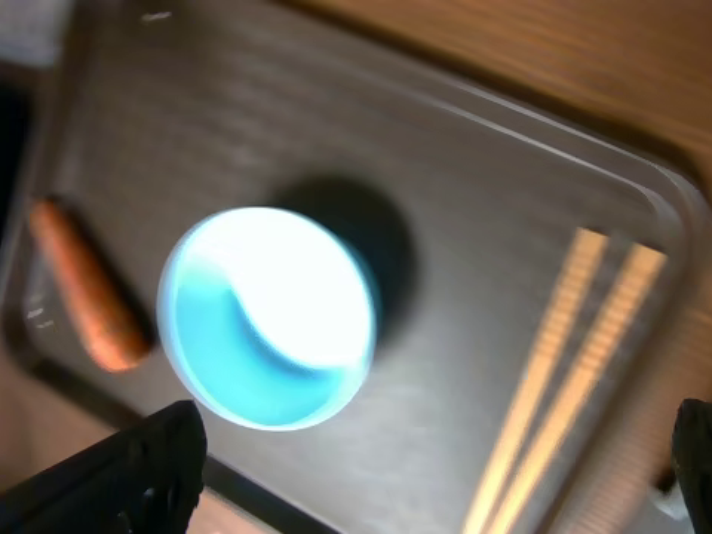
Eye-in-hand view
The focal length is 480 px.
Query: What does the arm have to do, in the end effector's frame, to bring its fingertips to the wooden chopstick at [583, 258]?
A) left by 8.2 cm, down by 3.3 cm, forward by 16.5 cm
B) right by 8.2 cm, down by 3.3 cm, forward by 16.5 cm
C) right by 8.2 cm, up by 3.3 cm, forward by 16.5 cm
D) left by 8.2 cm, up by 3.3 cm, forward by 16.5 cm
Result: B
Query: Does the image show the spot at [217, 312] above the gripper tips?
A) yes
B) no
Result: A
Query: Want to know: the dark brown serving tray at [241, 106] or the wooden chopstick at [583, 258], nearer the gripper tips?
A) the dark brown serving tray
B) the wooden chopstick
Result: B
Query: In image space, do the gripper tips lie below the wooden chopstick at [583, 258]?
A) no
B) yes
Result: B
